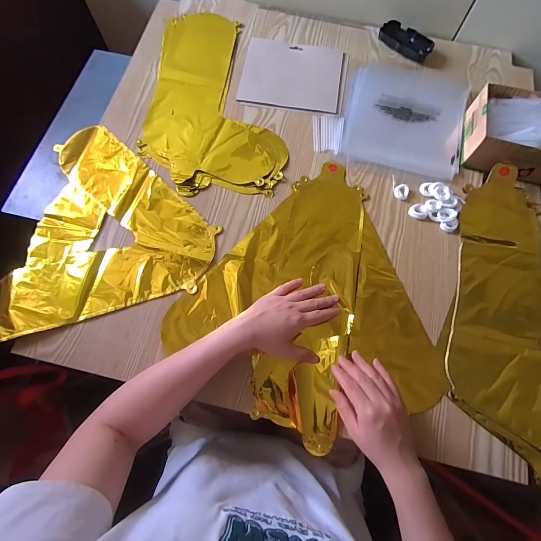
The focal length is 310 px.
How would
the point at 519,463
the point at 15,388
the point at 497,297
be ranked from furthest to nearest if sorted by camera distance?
the point at 15,388 > the point at 497,297 > the point at 519,463

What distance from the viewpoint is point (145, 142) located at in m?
0.574

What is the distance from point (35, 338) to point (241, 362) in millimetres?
301

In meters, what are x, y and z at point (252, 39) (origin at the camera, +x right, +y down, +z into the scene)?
(-0.038, -0.489, 0.662)

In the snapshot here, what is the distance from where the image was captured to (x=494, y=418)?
433mm

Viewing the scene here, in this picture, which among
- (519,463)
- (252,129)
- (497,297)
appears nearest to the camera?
(519,463)

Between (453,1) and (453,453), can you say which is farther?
(453,1)

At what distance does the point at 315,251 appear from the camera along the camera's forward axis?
50.8 centimetres

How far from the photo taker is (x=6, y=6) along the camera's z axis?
0.874m

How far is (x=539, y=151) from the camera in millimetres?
503

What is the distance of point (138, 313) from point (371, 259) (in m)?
0.373

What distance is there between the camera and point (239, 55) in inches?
25.44

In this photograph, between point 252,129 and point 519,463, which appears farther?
point 252,129

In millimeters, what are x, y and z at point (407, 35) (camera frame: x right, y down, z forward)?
(285, -489, 652)

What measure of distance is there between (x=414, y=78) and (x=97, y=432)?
0.808 meters

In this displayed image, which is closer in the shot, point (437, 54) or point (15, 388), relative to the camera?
point (437, 54)

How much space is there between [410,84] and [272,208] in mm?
402

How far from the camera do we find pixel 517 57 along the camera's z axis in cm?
69.4

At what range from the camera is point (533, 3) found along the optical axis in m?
0.607

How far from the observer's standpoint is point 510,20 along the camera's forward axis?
63.9cm

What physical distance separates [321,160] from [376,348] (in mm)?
337

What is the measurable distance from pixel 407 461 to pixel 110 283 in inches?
18.61

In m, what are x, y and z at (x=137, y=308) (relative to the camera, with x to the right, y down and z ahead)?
(-0.203, 0.058, 0.477)
